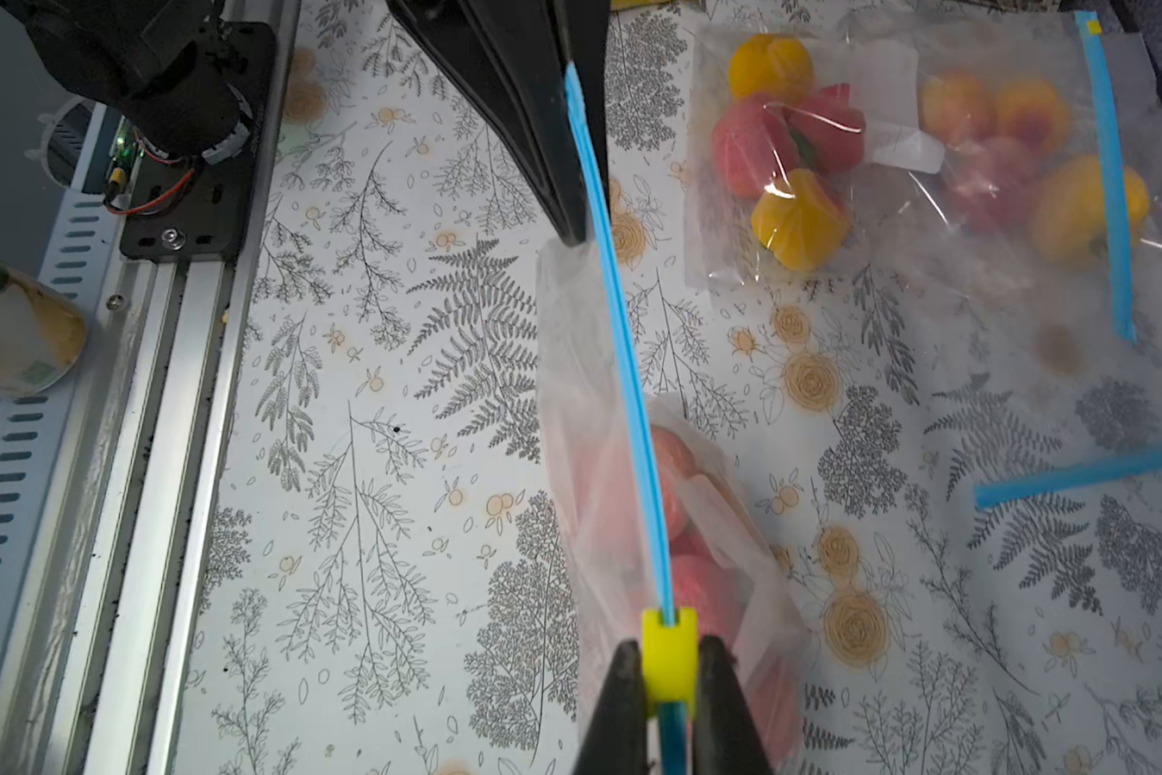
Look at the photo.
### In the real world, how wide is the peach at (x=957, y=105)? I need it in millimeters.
60 mm

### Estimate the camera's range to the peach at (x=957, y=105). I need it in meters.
0.438 m

